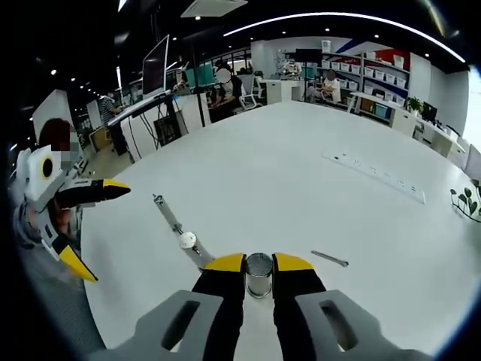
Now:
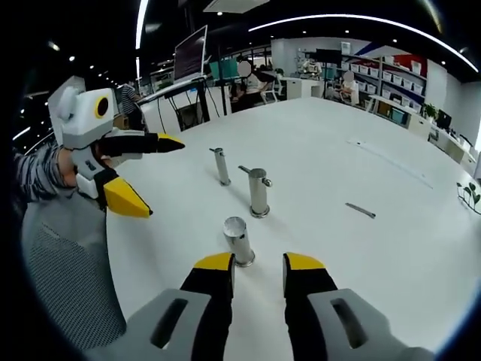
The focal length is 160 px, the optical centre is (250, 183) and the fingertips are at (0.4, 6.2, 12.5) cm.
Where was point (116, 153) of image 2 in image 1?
[72, 204]
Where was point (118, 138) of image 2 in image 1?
[70, 191]
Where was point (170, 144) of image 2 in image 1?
[117, 190]
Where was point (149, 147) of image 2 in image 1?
[98, 195]
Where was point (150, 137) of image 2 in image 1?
[96, 186]
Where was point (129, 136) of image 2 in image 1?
[78, 187]
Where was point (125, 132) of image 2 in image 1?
[76, 183]
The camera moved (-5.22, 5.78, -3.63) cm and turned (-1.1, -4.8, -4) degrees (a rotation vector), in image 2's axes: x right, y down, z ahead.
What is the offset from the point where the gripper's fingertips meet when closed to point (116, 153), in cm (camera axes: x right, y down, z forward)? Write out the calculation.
Match in image 1: (72, 204)
Lens distortion: too large to triangulate
Depth: about 16.1 cm
Right of the camera: about -18.8 cm
Down from the camera: about -4.3 cm
Offset = (right, down, depth) - fingertips = (-18.8, -4.3, 16.1) - (0.4, 6.2, 12.5) = (-19.2, -10.5, 3.6) cm
Between the fingers? no
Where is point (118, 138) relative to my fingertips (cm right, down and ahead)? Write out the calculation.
Match in image 1: (70, 191)
Lens distortion: too large to triangulate
Depth: about 15.7 cm
Right of the camera: about -18.3 cm
Down from the camera: about -6.2 cm
Offset = (right, down, depth) - fingertips = (-18.3, -6.2, 15.7) - (0.4, 6.2, 12.5) = (-18.7, -12.4, 3.2) cm
Between the fingers? no
